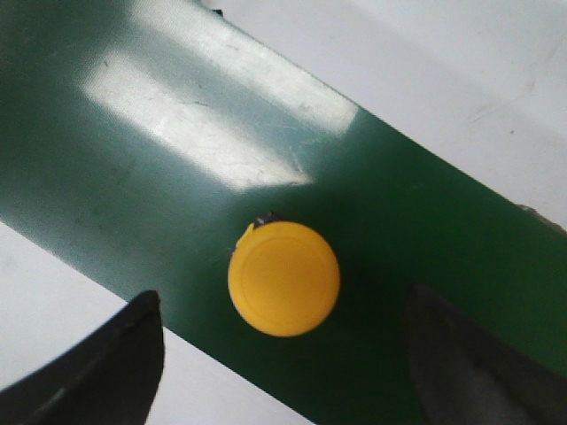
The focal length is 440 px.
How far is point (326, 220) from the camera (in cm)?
22.4
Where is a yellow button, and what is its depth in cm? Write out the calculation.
Position in the image: (284, 279)
Endpoints: (284, 221), (284, 336)
Apparent size = 336 - 221 = 115 px
Real size: about 3.9 cm
Depth = focal length * real size / apparent size = 440 * 3.9 / 115 = 14.9 cm
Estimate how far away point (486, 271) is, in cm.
22.3
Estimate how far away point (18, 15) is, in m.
0.227
